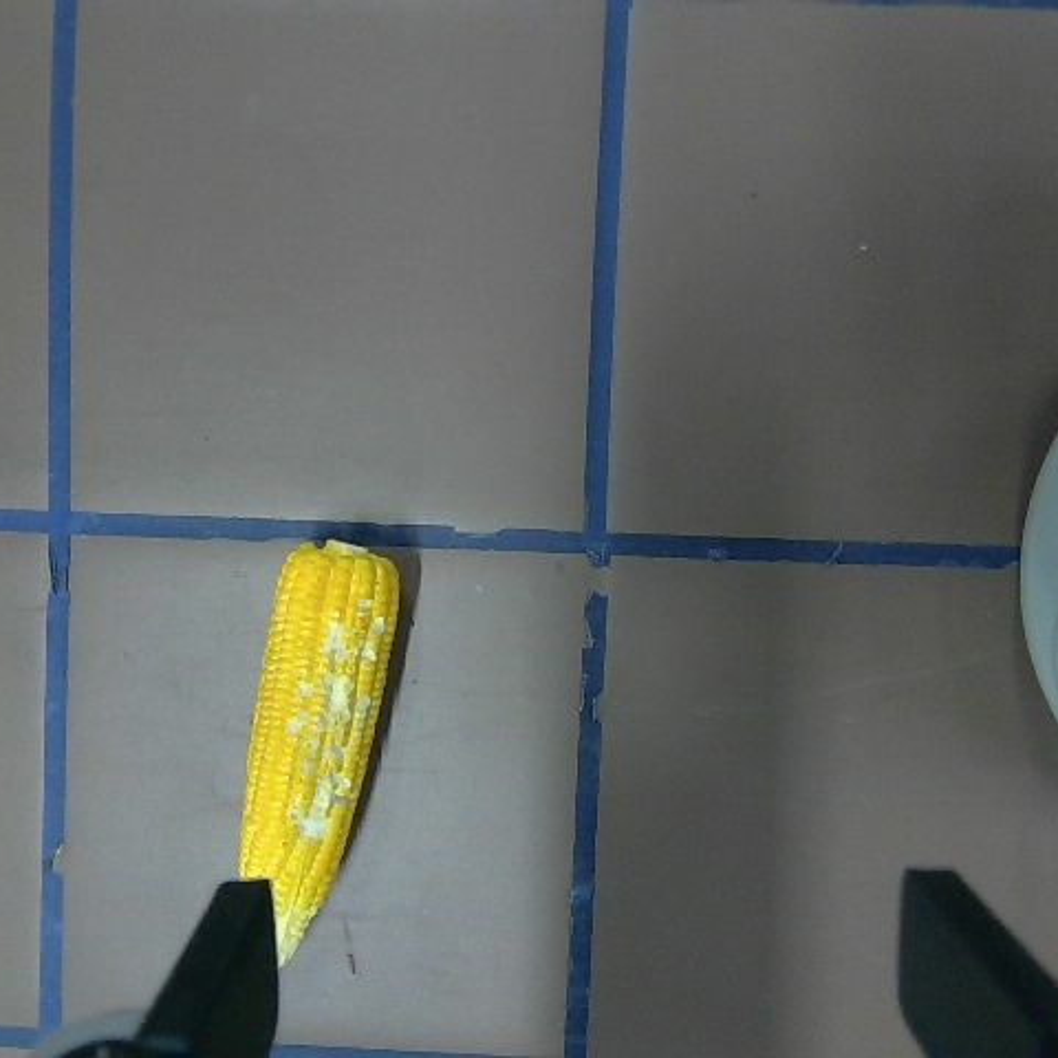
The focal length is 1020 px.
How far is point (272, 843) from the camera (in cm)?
41.1
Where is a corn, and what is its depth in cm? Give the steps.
Location: (340, 594)
Edge pixels: (252, 742), (367, 763)
Apparent size = sqrt((367 - 252)**2 + (763 - 742)**2) = 117 px
Actual size ~ 4.8 cm
Depth = focal length * actual size / apparent size = 1020 * 4.8 / 117 = 41.8 cm
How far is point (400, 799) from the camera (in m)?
0.46
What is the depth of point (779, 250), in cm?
43.6
